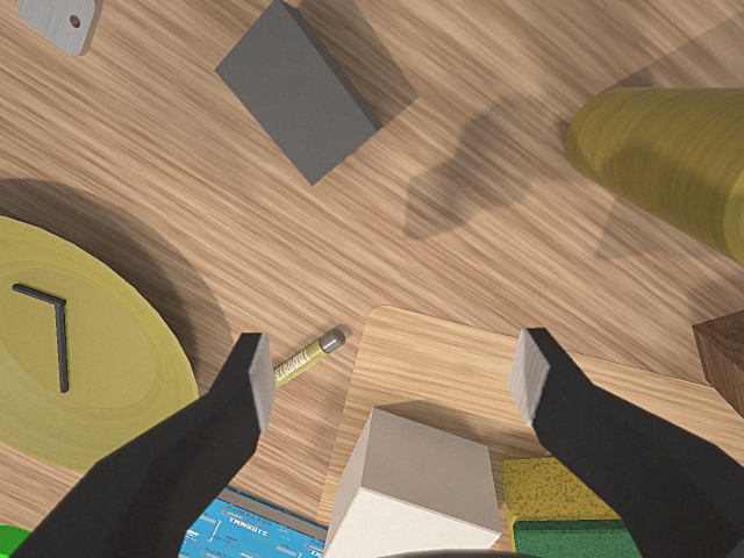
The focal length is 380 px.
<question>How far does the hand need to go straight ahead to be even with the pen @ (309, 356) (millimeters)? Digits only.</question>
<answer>59</answer>
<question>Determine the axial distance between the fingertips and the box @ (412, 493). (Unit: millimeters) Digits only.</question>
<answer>15</answer>
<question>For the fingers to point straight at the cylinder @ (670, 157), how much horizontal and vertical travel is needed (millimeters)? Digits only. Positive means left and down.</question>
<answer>[-55, -59]</answer>
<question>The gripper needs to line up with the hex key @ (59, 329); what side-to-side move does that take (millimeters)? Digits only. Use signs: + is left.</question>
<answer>168</answer>
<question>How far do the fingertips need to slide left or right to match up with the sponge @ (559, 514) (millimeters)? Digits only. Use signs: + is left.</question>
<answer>-82</answer>
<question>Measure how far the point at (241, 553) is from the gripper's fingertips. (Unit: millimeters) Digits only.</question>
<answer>257</answer>
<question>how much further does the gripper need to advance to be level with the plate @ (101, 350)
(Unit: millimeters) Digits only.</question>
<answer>82</answer>
